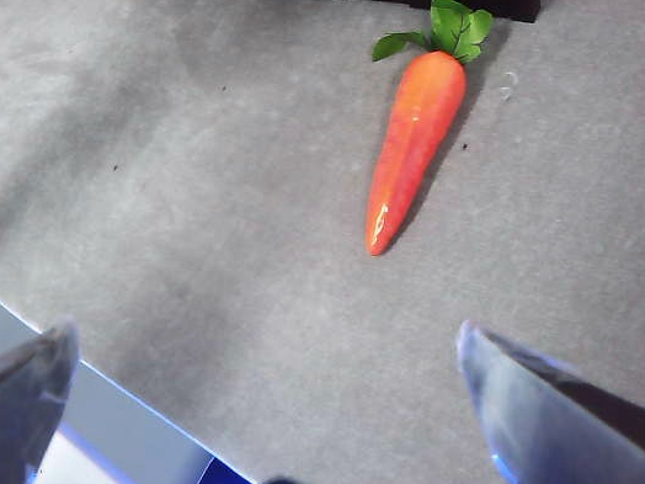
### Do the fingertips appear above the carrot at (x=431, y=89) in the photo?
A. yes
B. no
B. no

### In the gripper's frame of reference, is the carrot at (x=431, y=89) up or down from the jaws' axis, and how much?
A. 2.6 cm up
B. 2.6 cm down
A. 2.6 cm up

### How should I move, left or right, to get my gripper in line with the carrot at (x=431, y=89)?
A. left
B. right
B. right

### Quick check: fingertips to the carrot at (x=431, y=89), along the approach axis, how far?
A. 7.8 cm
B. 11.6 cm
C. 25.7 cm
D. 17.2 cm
C. 25.7 cm

